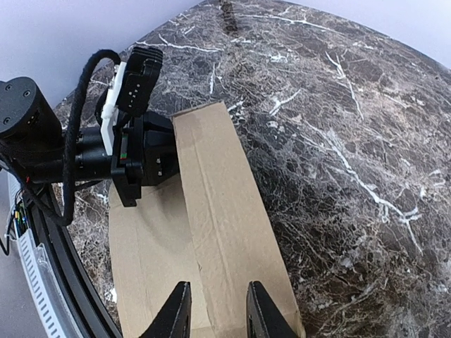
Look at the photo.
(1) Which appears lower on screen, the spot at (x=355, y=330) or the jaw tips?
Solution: the spot at (x=355, y=330)
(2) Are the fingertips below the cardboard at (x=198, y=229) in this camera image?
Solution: yes
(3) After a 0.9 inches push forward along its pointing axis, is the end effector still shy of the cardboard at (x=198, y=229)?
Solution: yes
